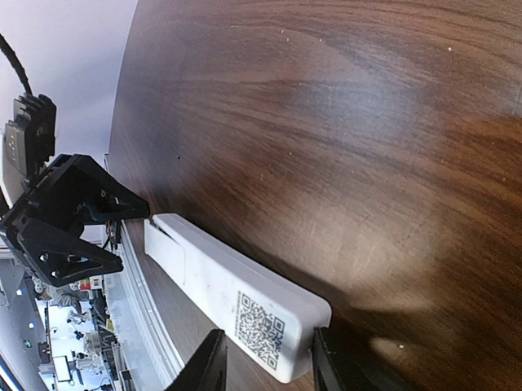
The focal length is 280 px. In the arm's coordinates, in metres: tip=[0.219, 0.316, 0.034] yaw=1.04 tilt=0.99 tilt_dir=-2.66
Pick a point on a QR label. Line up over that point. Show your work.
QR label: at (261, 330)
Going straight down, the gripper lands at: (275, 339)
Error right in the image: about -0.009 m
Error up in the image: about 0.001 m
Image right, in the arm's axes = (cos(yaw), sin(yaw)) = (cos(1.04), sin(1.04)) = (0.506, 0.862)
Image up, in the arm's axes = (-sin(yaw), cos(yaw)) = (-0.862, 0.506)
Move = error right * image right + error up * image up = -0.009 * (0.506, 0.862) + 0.001 * (-0.862, 0.506) = (-0.005, -0.007) m
New position = tip + move = (0.219, 0.316) + (-0.005, -0.007) = (0.214, 0.309) m
Length of the move = sqrt((-0.005)^2 + (-0.007)^2) = 0.009 m
Lined up already (within 0.02 m)? 0.009 < 0.02, so yes
